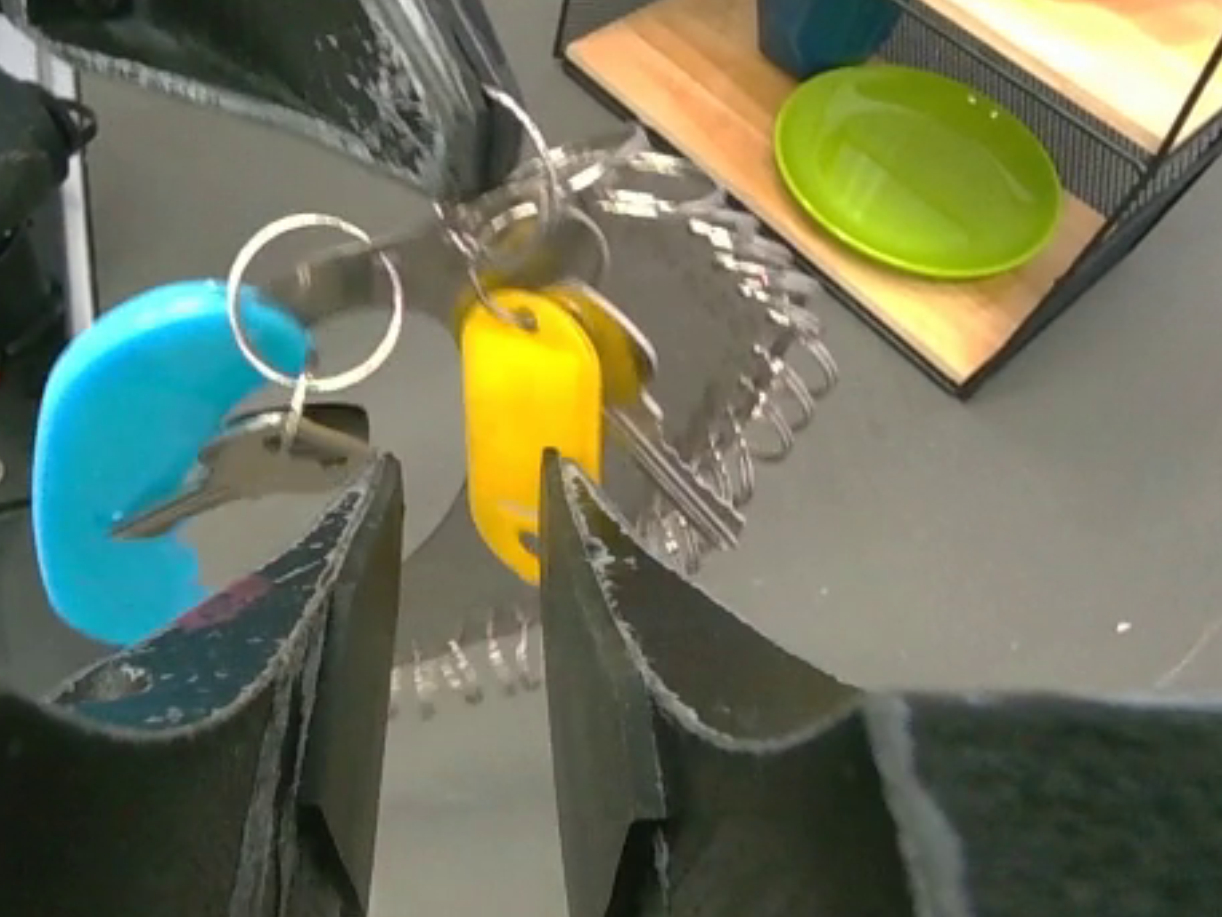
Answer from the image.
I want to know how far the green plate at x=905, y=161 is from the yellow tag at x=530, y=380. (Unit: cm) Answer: 47.4 centimetres
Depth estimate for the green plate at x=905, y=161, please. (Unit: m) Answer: 0.553 metres
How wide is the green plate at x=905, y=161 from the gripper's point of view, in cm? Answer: 15.0 centimetres
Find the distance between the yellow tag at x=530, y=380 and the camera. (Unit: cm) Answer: 14.0 centimetres
